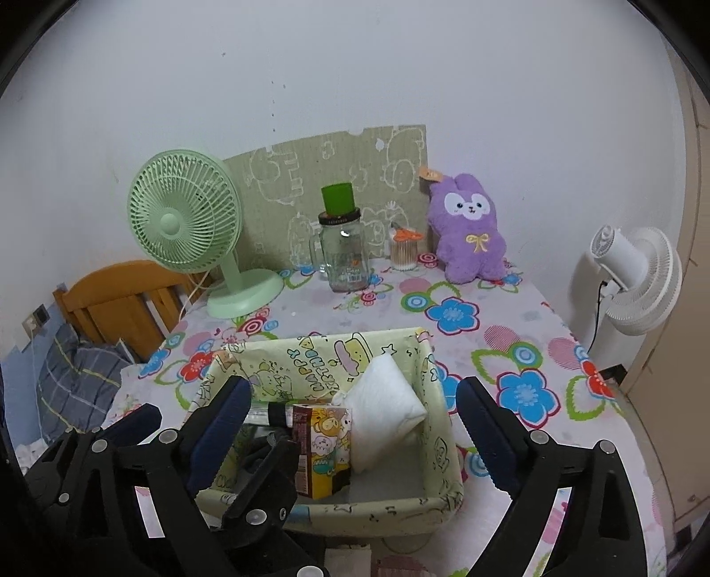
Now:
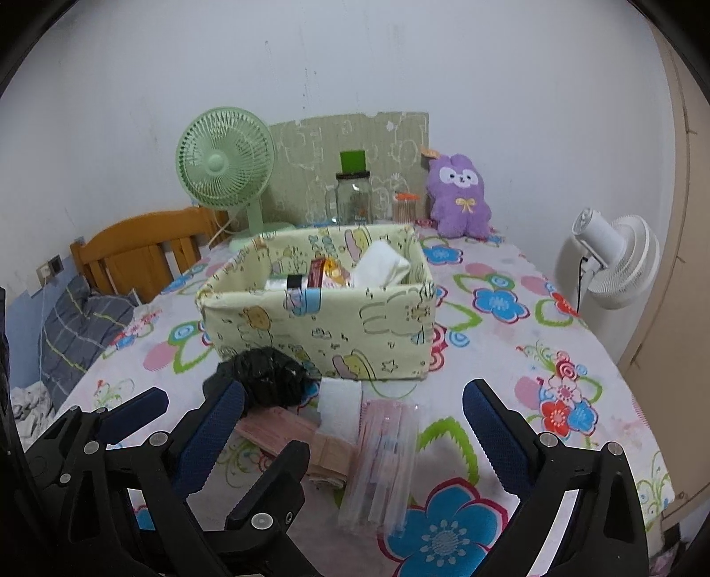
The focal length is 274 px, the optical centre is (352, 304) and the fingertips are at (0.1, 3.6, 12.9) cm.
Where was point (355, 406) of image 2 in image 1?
[366, 568]
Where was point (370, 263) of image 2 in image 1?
[372, 397]
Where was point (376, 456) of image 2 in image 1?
out of view
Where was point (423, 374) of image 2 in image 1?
[439, 523]
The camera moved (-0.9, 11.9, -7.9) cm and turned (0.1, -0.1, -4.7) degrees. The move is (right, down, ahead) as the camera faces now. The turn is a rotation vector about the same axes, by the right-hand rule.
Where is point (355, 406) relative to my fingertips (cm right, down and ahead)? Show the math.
In image 1: (366, 568)
Lens distortion: too large to triangulate
Depth: about 20.3 cm
Right of the camera: about 0.2 cm
Down from the camera: about 8.0 cm
From the fingertips = (right, down, depth) - fingertips = (0.2, 8.0, 20.3) - (0.1, 3.6, 12.9) = (0.1, 4.4, 7.4) cm
Would closing now pinch that exact spot? no
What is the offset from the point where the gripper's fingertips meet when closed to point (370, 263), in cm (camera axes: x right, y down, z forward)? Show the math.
In image 1: (372, 397)
Lens distortion: small
Corrected for the turn = (372, 397) rotated by (-0.1, 0.1, 4.7) degrees = (365, 399)
Disparity in y = 399 - 263 = 136 px
Pixels from centre = 399 - 304 = 95 px
Depth = (focal length * move down - pixels from centre * move ahead) / disparity = (274 * 11.9 - 95 * (-7.9)) / 136 = (3260.6 - (-750.5)) / 136 = 4011.1 / 136 = 29.5 cm
Right of the camera = (x - centre x) * depth / focal length = (370 - 352) * 29.5 / 274 = 1.9 cm
Down from the camera = (y - centre y) * depth / focal length = (263 - 304) * 29.5 / 274 = -4.4 cm
From the fingertips = (right, down, depth) - fingertips = (1.9, -4.4, 29.5) - (0.1, 3.6, 12.9) = (1.8, -8.0, 16.6) cm
Would closing now pinch that exact spot? no
